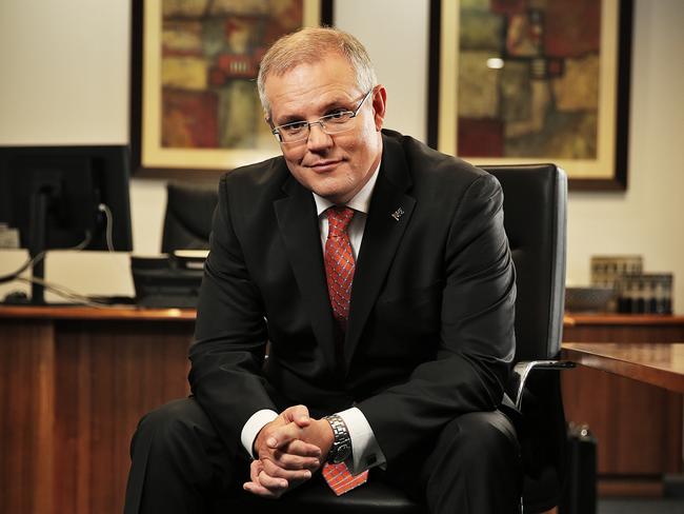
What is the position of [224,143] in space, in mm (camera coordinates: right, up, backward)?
(-601, 579, -4766)

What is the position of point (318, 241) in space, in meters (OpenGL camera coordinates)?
(-0.05, 0.03, -1.94)

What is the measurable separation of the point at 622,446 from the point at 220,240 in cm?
259

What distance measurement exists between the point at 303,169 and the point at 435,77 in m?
2.99

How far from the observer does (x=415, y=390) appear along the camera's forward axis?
1751 mm

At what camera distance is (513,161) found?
4820mm

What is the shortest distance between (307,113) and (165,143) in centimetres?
301

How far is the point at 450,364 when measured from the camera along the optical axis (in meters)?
1.79

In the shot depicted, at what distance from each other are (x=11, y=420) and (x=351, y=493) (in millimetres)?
1652

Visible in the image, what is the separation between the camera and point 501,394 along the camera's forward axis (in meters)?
1.84

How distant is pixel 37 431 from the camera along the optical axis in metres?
2.94

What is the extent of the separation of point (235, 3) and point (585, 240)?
2172mm

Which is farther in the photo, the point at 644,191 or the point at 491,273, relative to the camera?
the point at 644,191

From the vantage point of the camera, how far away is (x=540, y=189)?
221cm

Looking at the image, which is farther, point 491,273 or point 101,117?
point 101,117

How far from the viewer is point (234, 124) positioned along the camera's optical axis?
4.78 meters

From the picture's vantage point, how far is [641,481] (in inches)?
159

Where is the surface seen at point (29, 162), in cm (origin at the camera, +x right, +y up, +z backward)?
(-114, 35, -341)

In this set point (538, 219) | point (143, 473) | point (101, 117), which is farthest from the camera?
point (101, 117)

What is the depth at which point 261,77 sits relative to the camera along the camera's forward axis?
77.0 inches

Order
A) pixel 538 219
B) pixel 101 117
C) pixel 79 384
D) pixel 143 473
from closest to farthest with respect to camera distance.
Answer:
pixel 143 473 → pixel 538 219 → pixel 79 384 → pixel 101 117

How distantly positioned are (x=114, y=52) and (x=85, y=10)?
0.26 meters

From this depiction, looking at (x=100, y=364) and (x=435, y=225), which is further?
(x=100, y=364)
